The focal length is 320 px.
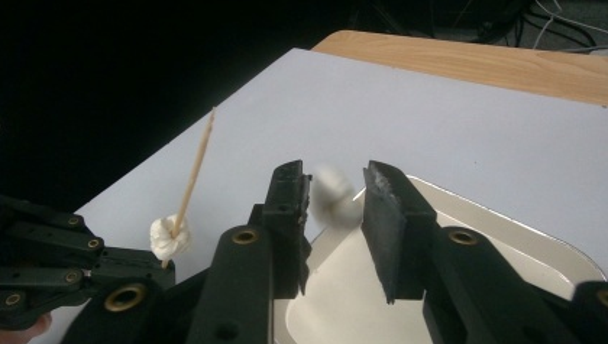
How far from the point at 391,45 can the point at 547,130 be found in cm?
26.5

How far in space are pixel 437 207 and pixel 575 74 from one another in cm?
21.4

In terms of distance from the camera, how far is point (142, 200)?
37.2 cm

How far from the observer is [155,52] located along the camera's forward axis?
30.63 inches

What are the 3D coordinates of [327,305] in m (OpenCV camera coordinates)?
(0.016, 0.089, 0.210)

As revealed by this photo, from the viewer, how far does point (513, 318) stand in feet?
0.16

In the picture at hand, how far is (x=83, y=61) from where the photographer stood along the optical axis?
26.71 inches

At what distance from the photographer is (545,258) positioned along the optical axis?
0.585 feet

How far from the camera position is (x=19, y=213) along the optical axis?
0.17 m

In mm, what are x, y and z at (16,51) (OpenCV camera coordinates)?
(-557, -234, 606)

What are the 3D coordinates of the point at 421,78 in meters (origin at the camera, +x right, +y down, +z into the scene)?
(0.128, -0.102, 0.342)

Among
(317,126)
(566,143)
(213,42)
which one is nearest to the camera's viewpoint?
(566,143)

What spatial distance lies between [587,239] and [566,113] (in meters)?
0.12

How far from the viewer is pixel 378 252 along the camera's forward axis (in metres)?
0.09

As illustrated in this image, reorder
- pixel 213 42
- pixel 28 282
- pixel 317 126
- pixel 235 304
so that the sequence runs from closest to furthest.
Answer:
pixel 235 304 < pixel 28 282 < pixel 317 126 < pixel 213 42

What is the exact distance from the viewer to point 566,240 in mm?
187

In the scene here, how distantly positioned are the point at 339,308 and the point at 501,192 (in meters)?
0.14

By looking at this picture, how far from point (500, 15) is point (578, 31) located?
29.6 cm

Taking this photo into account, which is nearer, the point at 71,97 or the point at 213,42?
the point at 71,97

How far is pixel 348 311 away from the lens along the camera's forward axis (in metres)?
0.20

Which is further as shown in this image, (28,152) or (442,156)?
(28,152)

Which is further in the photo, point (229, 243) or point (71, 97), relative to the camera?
point (71, 97)

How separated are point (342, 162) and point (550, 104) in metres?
0.18
